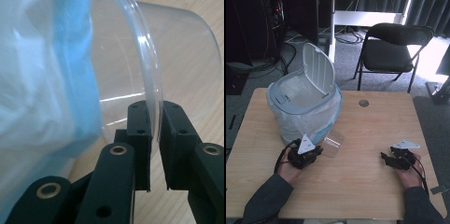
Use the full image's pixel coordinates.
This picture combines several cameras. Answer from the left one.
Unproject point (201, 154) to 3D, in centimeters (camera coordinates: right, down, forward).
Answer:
(3.0, 1.4, 6.6)

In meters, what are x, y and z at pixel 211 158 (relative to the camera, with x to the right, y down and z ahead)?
(0.033, 0.015, 0.064)

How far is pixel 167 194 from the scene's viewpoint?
0.487 feet

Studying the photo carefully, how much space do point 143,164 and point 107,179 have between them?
0.084ft

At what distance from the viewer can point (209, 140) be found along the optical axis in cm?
16.8

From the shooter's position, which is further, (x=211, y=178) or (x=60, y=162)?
(x=60, y=162)

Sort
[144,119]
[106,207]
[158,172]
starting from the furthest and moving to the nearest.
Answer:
[158,172]
[144,119]
[106,207]

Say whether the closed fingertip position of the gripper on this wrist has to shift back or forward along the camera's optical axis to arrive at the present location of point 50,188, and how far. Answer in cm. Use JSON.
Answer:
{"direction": "back", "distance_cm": 5.1}

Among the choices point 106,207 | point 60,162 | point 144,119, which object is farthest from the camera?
point 60,162

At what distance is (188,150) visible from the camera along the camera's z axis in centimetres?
7.4

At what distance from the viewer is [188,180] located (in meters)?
0.08

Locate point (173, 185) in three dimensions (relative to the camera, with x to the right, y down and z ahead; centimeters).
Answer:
(2.5, 3.0, 8.0)

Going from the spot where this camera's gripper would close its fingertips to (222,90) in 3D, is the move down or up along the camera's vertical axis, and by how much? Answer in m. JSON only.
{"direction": "up", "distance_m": 0.031}

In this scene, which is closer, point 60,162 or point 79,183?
point 79,183

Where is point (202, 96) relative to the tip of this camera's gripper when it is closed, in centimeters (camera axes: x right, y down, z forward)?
(6.9, -2.3, 8.6)

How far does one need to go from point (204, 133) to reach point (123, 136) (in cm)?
11.7

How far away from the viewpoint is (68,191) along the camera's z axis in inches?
2.26

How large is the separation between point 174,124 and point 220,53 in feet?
0.66

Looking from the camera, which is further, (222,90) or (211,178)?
(222,90)

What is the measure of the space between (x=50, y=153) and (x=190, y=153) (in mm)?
142

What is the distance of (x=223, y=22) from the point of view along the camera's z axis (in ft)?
0.88

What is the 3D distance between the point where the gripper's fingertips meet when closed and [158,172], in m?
0.07

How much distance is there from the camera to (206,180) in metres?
0.06

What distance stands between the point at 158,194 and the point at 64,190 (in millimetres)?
112

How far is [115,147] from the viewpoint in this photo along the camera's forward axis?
0.07 metres

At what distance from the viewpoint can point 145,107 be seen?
10.1 cm

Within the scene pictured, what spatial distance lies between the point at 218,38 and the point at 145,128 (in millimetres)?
235
